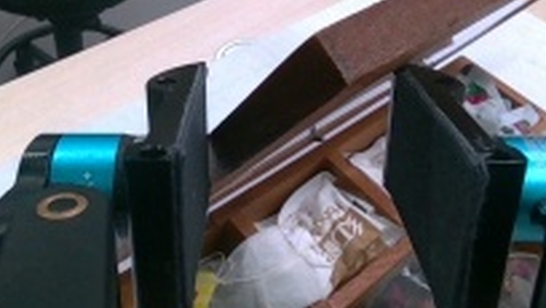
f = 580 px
Estimate how far from the lens the point at (277, 285) is. Roughly 246 millimetres
Estimate how far from the lens the point at (456, 226) is. Roughly 87 millimetres
Estimate how far from the lens the point at (459, 269) is. Roughly 87 millimetres
